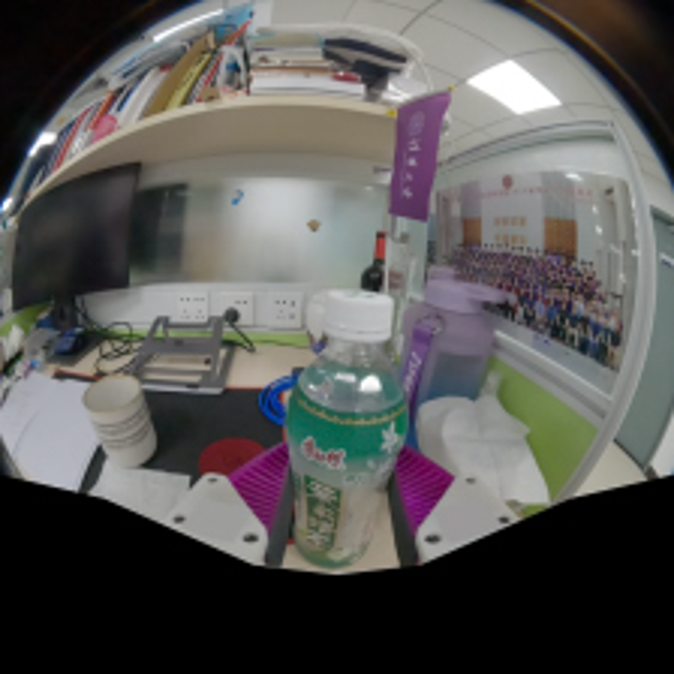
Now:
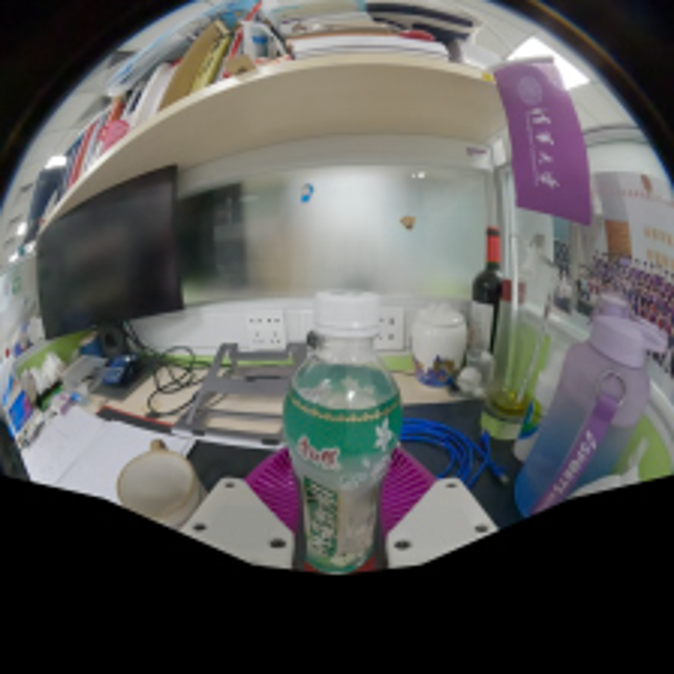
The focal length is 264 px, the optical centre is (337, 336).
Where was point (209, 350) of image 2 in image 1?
[144, 325]
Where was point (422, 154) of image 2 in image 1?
[335, 172]
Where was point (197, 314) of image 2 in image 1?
[137, 292]
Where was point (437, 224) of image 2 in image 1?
[338, 228]
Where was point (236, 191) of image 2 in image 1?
[182, 190]
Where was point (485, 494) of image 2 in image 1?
hidden
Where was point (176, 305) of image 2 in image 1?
[123, 282]
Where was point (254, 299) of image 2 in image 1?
[185, 282]
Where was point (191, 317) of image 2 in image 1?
[132, 295]
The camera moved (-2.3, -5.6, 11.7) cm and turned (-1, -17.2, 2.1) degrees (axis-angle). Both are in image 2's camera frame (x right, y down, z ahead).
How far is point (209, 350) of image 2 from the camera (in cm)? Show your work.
In image 1: (144, 325)
Lens distortion: too large to triangulate
Depth by eye ≈ 55.3 cm
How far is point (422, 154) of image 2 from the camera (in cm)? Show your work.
In image 1: (335, 172)
Lens distortion: too large to triangulate
Depth by eye ≈ 38.3 cm
